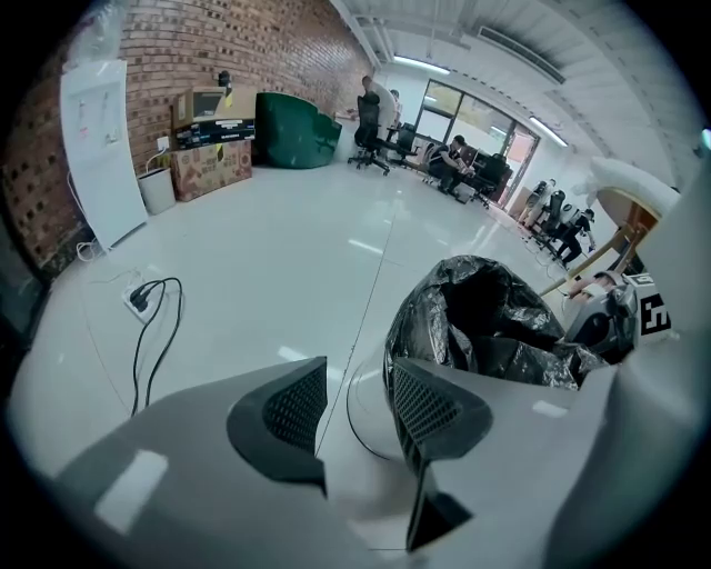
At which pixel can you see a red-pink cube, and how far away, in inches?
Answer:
Not in this picture
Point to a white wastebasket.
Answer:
(372, 420)
